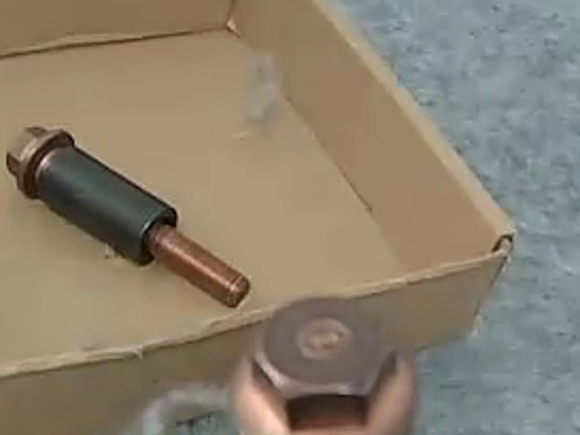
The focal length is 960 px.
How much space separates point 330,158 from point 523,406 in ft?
0.37

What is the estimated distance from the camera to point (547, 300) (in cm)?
29.7

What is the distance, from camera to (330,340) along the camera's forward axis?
11.6cm

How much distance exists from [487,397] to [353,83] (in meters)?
0.11

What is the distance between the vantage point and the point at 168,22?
0.37m

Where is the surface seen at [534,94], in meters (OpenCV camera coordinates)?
(0.097, -0.049, 0.380)

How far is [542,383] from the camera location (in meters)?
0.27

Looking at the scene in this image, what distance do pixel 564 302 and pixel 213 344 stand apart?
127 millimetres

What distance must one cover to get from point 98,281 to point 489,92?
0.581 feet

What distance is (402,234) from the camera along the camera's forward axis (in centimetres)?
30.1

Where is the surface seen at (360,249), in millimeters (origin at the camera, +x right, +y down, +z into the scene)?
(22, 10, 304)

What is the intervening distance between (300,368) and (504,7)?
341 mm

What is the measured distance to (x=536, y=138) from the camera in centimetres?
36.0

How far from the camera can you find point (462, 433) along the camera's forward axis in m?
0.26

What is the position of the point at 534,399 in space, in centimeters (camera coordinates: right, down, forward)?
(7.0, 5.2, 26.7)

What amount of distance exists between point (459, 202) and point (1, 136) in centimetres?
14.6

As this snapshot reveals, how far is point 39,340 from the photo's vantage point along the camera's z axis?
261mm

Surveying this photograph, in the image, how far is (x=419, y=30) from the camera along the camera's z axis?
0.40 meters
